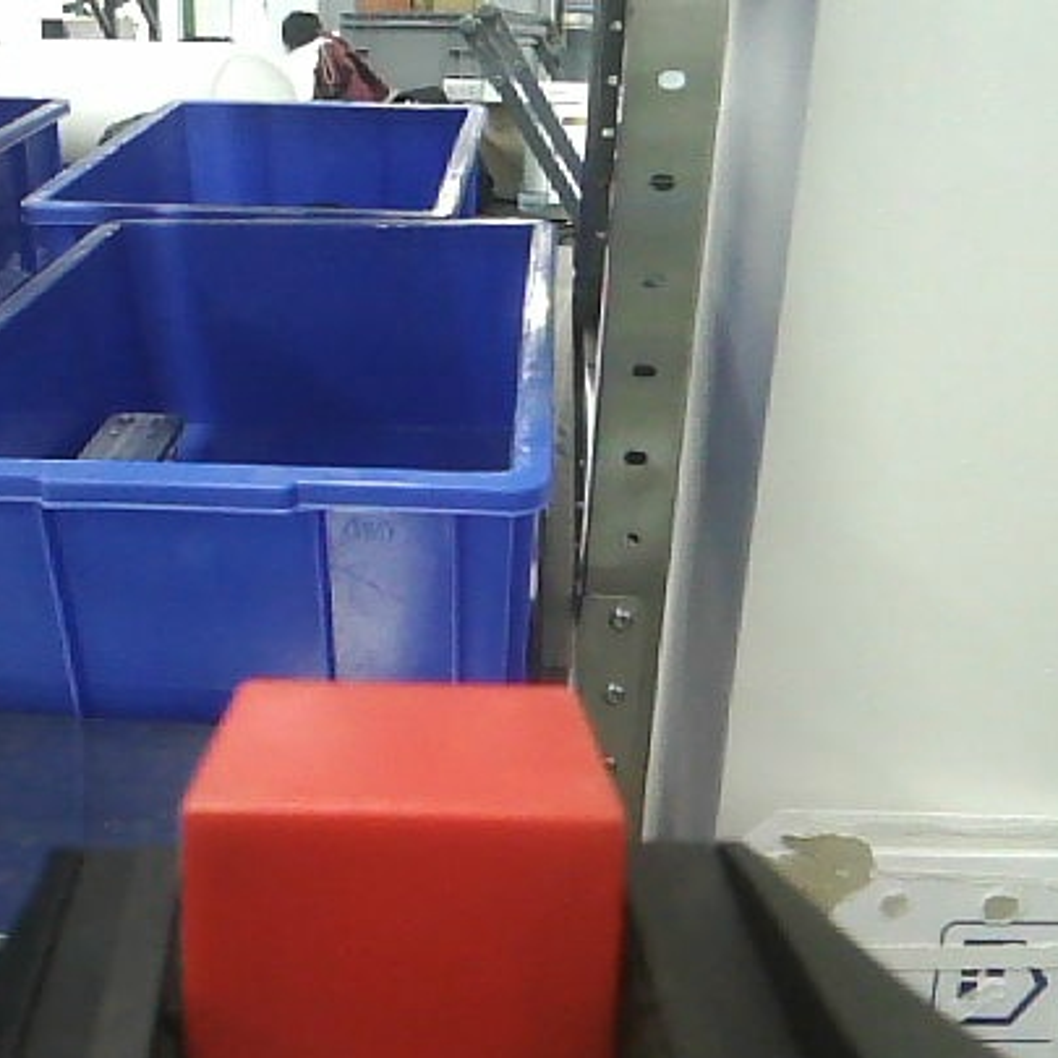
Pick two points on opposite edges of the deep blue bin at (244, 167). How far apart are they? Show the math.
Actual span ≈ 40.2 cm
Endpoints: (40, 189), (477, 143)
Span in the image = sqrt((477 - 40)^2 + (189 - 143)^2) = 439 px
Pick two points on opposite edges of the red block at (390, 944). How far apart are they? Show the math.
Actual span ≈ 3.1 cm
Endpoints: (184, 939), (620, 950)
Span in the image = sqrt((620 - 184)^2 + (950 - 939)^2) = 436 px
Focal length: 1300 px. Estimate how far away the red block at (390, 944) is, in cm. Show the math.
Distance from the camera = focal length * actual span / span in the image = 1300 * 3.1 / 436 = 9.2 cm
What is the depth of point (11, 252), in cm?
131.6
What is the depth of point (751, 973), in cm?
8.9
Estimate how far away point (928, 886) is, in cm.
85.3
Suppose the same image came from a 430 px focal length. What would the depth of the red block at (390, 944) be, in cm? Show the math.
Distance from the camera = focal length * actual span / span in the image = 430 * 3.1 / 436 = 3.1 cm
